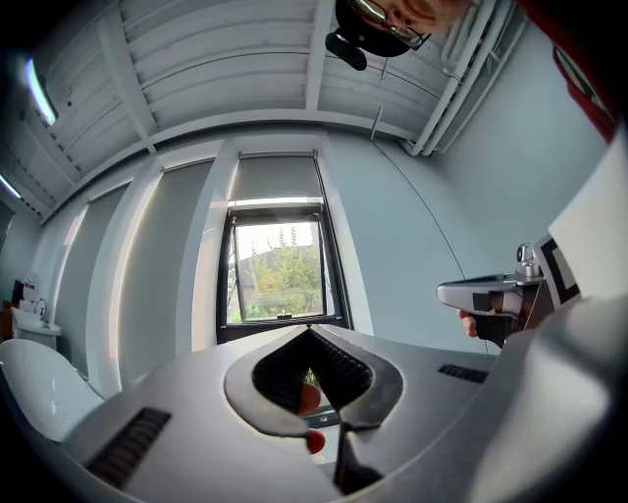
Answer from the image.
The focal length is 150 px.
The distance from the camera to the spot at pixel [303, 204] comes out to 109.0 cm.
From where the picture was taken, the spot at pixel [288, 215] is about 107.8 cm away.
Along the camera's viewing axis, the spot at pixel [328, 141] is 114.5 cm out.
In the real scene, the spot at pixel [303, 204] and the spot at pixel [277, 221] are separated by 24.8 cm, point to point.
